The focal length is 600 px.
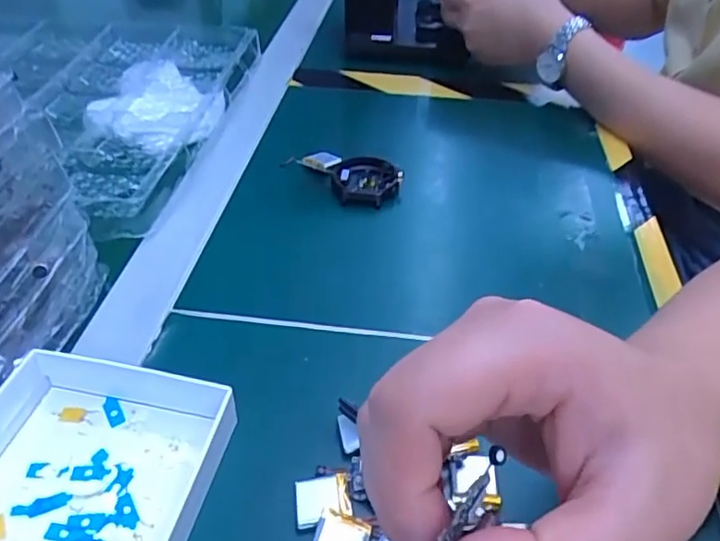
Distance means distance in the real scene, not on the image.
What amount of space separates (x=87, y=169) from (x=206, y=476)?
0.265 m

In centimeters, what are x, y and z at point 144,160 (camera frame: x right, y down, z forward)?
(-15.5, -7.9, 43.6)

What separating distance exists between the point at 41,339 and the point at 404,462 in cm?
24.4

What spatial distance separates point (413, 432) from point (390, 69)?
1.714 ft

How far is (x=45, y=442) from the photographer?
27.7 cm

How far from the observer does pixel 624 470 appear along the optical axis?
140 mm

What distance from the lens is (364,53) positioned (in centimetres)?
60.0

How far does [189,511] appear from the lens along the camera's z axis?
0.243 meters

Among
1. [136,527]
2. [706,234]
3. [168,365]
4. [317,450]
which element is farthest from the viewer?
[706,234]

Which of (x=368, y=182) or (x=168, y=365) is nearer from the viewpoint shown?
(x=168, y=365)

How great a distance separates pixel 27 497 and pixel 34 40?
1.593ft

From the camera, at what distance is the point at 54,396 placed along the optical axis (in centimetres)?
29.4

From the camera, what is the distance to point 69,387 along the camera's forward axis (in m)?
0.298

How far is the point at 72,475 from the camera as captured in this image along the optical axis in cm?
26.7

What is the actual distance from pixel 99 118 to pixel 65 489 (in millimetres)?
310

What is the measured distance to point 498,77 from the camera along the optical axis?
56.9 cm

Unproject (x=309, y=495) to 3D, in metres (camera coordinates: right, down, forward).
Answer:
(-0.022, 0.096, 0.260)

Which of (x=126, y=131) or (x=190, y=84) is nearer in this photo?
(x=126, y=131)

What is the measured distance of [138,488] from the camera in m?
0.264

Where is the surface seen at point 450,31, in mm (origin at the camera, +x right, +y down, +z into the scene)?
(90, -239, 589)

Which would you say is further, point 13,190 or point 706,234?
point 706,234

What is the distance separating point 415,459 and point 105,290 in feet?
0.934

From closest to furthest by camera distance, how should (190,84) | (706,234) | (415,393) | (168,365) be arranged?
(415,393)
(168,365)
(190,84)
(706,234)
